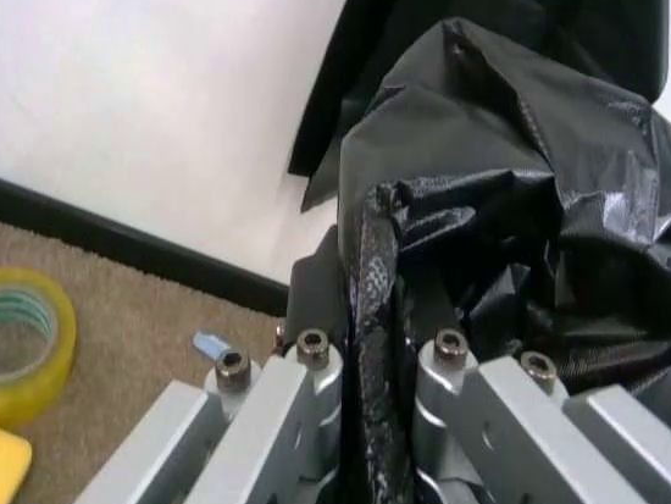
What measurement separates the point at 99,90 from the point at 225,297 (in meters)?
0.255

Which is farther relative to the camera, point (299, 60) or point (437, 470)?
point (299, 60)

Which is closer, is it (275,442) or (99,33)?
(275,442)

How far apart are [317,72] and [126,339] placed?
329mm

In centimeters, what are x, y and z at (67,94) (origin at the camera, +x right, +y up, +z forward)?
(-27.8, 12.3, 39.9)

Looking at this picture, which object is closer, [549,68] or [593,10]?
[549,68]

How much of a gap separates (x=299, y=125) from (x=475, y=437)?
0.383 m

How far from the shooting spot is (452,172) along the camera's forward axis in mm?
111

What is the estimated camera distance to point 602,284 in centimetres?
12.3

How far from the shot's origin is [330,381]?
0.085 m

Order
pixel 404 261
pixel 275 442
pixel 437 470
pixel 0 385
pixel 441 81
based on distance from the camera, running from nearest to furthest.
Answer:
pixel 275 442, pixel 437 470, pixel 404 261, pixel 441 81, pixel 0 385

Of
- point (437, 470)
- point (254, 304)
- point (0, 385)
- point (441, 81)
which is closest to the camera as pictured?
point (437, 470)

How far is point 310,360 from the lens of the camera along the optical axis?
0.286 feet

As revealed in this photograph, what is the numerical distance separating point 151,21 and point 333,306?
36.8cm

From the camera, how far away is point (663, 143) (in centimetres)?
13.7

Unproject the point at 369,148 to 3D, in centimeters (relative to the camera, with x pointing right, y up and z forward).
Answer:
(1.0, 2.3, 12.0)

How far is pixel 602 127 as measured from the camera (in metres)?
0.131

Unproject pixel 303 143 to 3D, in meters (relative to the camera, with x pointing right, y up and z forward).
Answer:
(-0.036, 0.089, 0.432)

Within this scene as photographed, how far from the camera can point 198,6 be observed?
369 mm

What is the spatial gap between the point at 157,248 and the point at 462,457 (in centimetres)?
50.0

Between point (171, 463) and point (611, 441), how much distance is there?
0.076 meters

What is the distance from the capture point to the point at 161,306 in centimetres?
51.6

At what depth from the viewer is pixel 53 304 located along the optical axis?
41.1 cm
